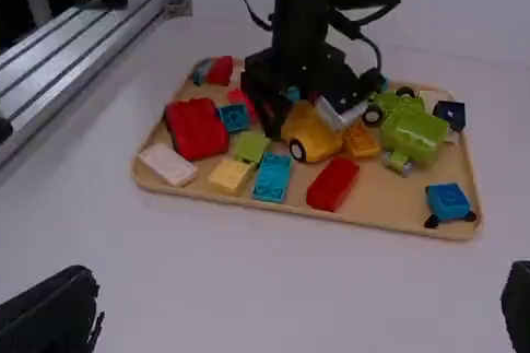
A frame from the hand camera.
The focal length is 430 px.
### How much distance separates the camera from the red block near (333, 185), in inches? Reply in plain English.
Measured from the camera, the red block near (333, 185) is 18 inches away.

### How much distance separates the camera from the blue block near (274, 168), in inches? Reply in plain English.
Measured from the camera, the blue block near (274, 168) is 18 inches away.

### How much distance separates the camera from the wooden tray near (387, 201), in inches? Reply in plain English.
Measured from the camera, the wooden tray near (387, 201) is 18 inches away.

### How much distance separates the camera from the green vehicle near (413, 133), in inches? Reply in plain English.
Measured from the camera, the green vehicle near (413, 133) is 20 inches away.

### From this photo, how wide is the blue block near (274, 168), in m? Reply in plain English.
The blue block near (274, 168) is roughly 0.03 metres across.

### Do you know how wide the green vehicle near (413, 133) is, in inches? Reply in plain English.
The green vehicle near (413, 133) measures 3 inches across.

